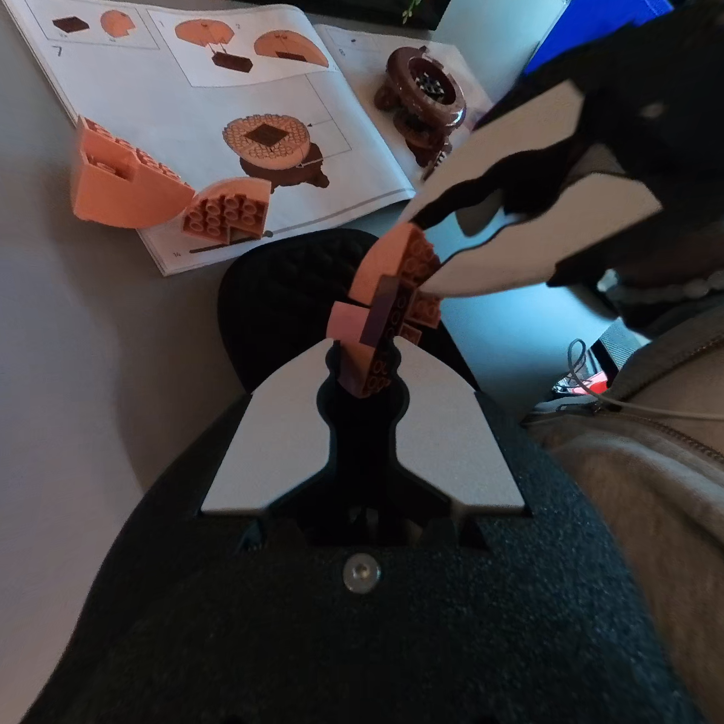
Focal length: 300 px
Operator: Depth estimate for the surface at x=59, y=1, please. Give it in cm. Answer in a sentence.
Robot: The range from the camera to the surface at x=59, y=1 is 17.0 cm.
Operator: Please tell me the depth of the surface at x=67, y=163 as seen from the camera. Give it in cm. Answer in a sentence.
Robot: In camera coordinates, the surface at x=67, y=163 has a depth of 14.9 cm.
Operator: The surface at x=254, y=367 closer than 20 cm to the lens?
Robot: Yes.
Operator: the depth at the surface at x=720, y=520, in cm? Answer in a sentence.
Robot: Relative to the camera, the surface at x=720, y=520 sits at a depth of 10.9 cm.
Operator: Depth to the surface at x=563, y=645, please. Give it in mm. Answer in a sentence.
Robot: Relative to the camera, the surface at x=563, y=645 sits at a depth of 42 mm.
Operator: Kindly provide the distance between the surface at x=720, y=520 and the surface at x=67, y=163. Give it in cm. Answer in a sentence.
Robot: The direct distance between the surface at x=720, y=520 and the surface at x=67, y=163 works out to 31.7 cm.
